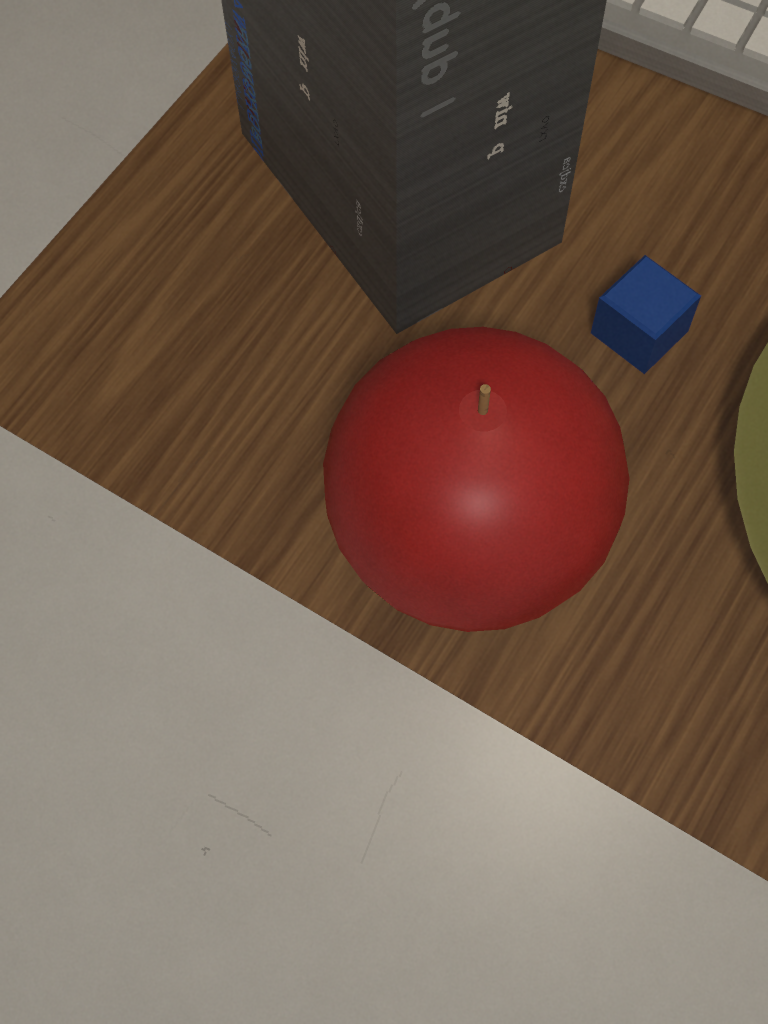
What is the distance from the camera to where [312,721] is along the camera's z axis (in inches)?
14.25

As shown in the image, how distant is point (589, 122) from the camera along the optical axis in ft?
1.475

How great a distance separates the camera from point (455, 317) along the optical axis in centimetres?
41.7

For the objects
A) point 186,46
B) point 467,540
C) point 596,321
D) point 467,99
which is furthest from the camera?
point 186,46

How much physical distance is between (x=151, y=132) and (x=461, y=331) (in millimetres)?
169

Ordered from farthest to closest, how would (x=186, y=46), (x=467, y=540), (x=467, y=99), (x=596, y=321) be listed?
1. (x=186, y=46)
2. (x=596, y=321)
3. (x=467, y=99)
4. (x=467, y=540)

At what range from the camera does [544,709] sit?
362 mm

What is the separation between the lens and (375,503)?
1.055 ft

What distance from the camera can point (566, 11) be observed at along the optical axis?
330 mm

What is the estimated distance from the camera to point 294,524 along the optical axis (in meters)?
0.387

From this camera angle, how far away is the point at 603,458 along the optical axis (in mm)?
325

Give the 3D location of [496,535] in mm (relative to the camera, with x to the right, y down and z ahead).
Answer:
(27, 6, 314)

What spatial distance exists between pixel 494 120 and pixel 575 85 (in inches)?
1.07

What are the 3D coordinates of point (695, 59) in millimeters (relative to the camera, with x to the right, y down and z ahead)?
(105, -152, 444)

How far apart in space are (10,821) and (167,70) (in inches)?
10.34

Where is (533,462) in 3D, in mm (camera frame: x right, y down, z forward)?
(36, -12, 314)

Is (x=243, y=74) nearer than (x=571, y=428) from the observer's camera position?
No

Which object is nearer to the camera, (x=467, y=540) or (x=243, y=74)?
(x=467, y=540)

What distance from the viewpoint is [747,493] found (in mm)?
366

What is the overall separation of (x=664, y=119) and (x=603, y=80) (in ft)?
0.086

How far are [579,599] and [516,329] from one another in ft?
0.302

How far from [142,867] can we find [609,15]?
0.317 meters
